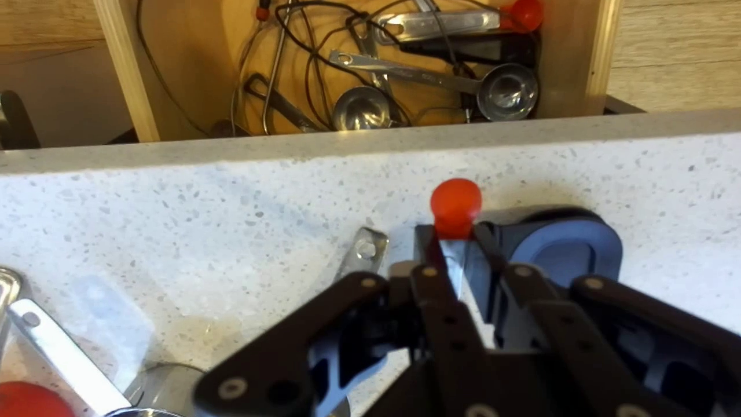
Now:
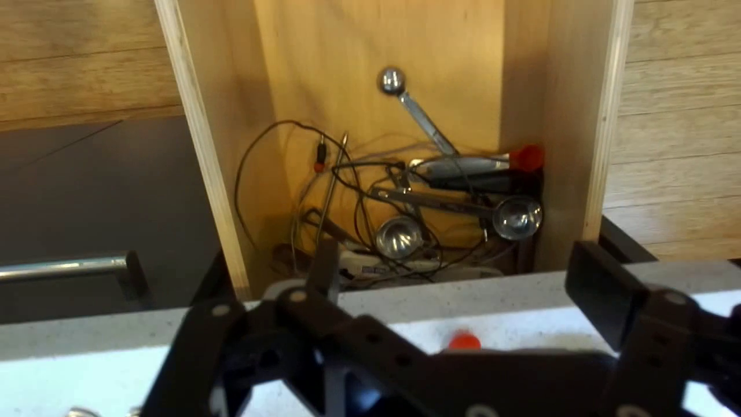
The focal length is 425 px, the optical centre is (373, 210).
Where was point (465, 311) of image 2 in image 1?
[422, 149]
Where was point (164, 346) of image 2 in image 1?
[14, 179]
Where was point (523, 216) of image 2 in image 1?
[515, 95]
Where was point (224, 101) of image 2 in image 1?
out of view
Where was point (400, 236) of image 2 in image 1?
[365, 115]
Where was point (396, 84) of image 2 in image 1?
out of view
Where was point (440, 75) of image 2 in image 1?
out of view
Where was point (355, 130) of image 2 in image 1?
out of view
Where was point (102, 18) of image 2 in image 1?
out of view
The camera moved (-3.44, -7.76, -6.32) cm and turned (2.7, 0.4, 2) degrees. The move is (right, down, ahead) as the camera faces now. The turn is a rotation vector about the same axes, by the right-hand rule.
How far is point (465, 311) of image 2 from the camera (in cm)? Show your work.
Match in image 1: (422, 149)
Lens distortion: small
Without the rotation = (422, 149) rotated by (-2.7, -0.4, -2) degrees = (417, 168)
Parallax in y = 168 - 311 = -143 px
Pixels from centre = 168 - 210 = -42 px
Depth = (focal length * move down - pixels from centre * move ahead) / parallax = (425 * (-7.76) - (-42) * (-6.32)) / (-143) = (-3298 - 265.44) / (-143) = -3563.44 / (-143) = 24.9 cm
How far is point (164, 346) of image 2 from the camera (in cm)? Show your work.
Match in image 1: (14, 179)
Lens distortion: small
Without the rotation = (14, 179) rotated by (-2.7, -0.4, -2) degrees = (9, 212)
Parallax in x = 9 - 164 = -155 px
Pixels from centre = 9 - 373 = -364 px
Depth = (focal length * move right - pixels from centre * move ahead) / parallax = (425 * (-3.44) - (-364) * (-6.32)) / (-155) = (-1462 - 2300.48) / (-155) = -3762.48 / (-155) = 24.3 cm
